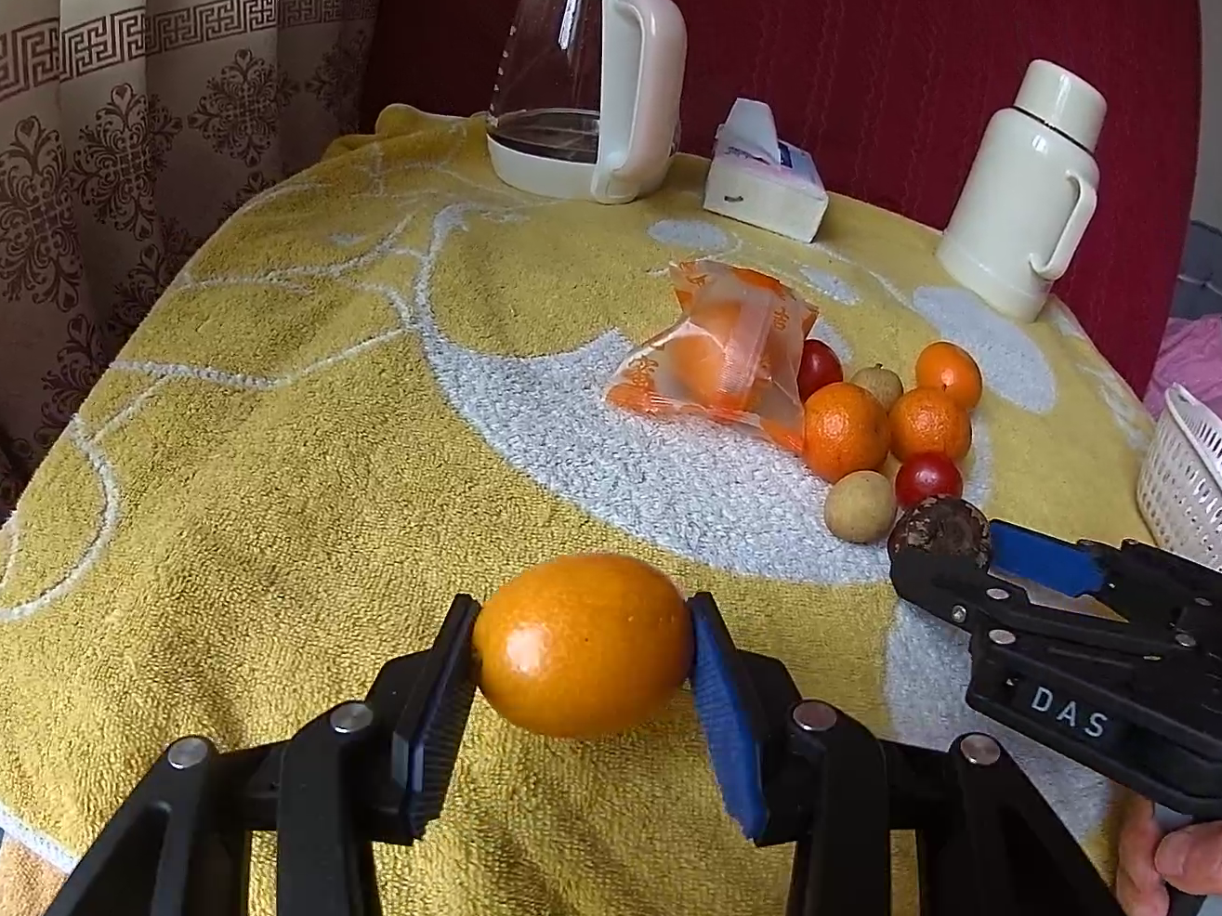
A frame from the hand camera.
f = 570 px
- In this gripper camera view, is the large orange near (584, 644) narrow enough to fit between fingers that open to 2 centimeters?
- No
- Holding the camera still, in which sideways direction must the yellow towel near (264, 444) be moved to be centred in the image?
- Right
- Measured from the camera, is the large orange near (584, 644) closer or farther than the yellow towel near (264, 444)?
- Closer
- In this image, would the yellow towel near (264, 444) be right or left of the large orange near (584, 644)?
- Left
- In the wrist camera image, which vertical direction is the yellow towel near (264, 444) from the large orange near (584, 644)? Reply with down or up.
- Up
